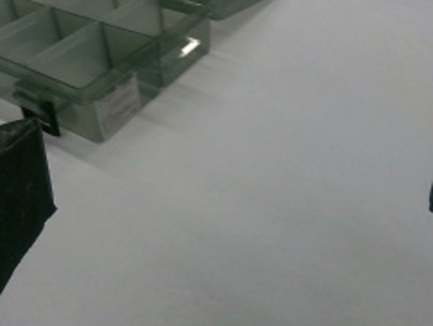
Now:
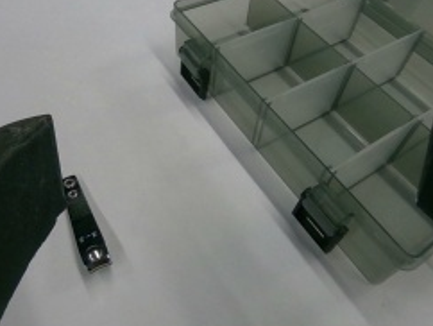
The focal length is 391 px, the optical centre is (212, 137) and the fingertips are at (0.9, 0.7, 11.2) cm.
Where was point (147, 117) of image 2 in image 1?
out of view
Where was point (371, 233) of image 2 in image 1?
[61, 93]
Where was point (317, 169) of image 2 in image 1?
[15, 70]
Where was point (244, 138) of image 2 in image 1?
out of view
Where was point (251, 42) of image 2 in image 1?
out of view
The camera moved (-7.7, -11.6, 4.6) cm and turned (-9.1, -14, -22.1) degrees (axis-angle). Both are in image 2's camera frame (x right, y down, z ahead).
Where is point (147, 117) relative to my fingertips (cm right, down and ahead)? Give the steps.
Same point in image 1: out of view, so can't triangulate
Depth ≈ 24.0 cm
Right of the camera = (x − centre x) × depth / focal length = (147 − 212) × 24.0 / 391 = -4.0 cm
Down from the camera = (y − centre y) × depth / focal length = (117 − 137) × 24.0 / 391 = -1.2 cm
Offset = (right, down, depth) − fingertips = (-4.0, -1.2, 24.0) − (0.9, 0.7, 11.2) = (-4.9, -1.9, 12.8) cm
Would closing now pinch that exact spot? no
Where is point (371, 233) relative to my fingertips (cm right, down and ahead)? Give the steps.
Same point in image 1: (61, 93)
Lens distortion: small
Without the rotation = (61, 93) rotated by (9.1, 14, 22.1) degrees = (196, -2)
Disparity in y = -2 − 233 = -235 px
Pixels from centre = -2 − 137 = -139 px
Depth = (focal length × move down − pixels from centre × move ahead) / disparity = (391 × (-11.6) − (-139) × 4.6) / (-235) = (-4535.6 − (-639.4)) / (-235) = -3896.2 / (-235) = 16.6 cm
Right of the camera = (x − centre x) × depth / focal length = (371 − 212) × 16.6 / 391 = 6.8 cm
Down from the camera = (y − centre y) × depth / focal length = (233 − 137) × 16.6 / 391 = 4.1 cm
Offset = (right, down, depth) − fingertips = (6.8, 4.1, 16.6) − (0.9, 0.7, 11.2) = (5.9, 3.4, 5.4) cm
Would closing now pinch that exact spot? no
